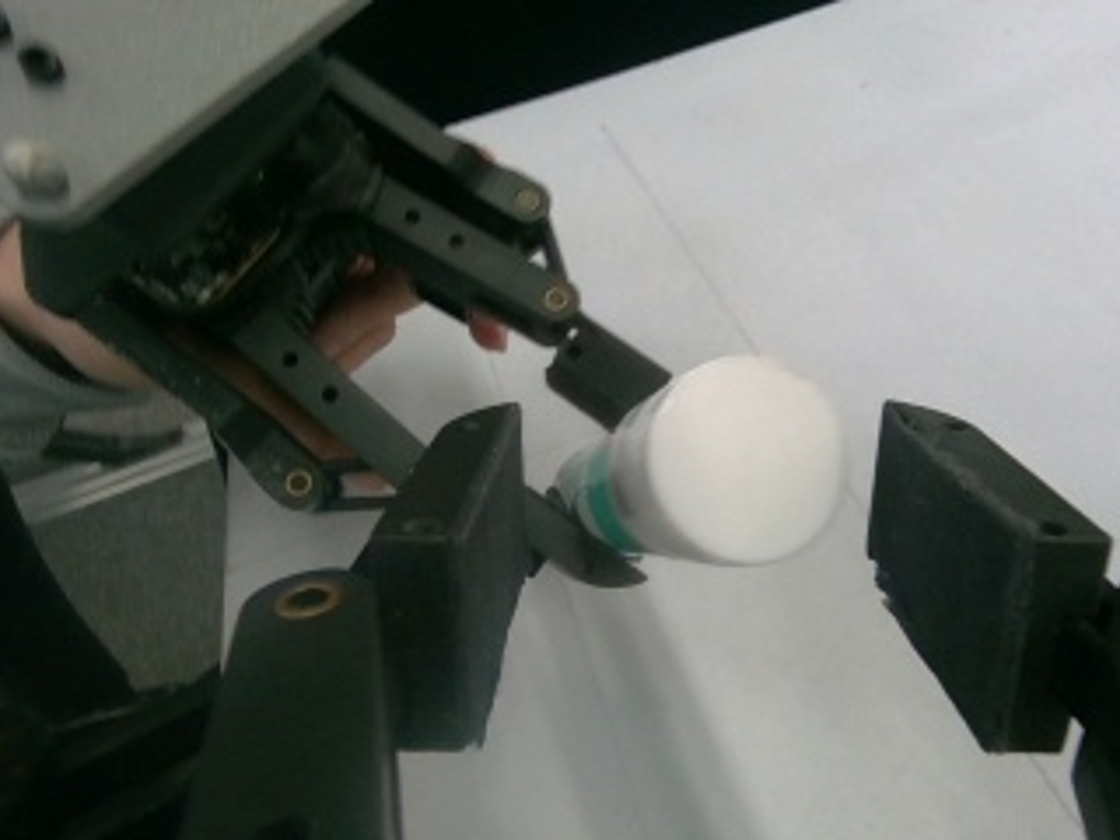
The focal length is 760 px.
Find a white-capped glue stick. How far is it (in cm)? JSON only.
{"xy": [708, 481], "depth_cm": 10.4}
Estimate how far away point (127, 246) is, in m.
0.135
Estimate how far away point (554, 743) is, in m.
0.202
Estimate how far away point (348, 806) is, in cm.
4.8
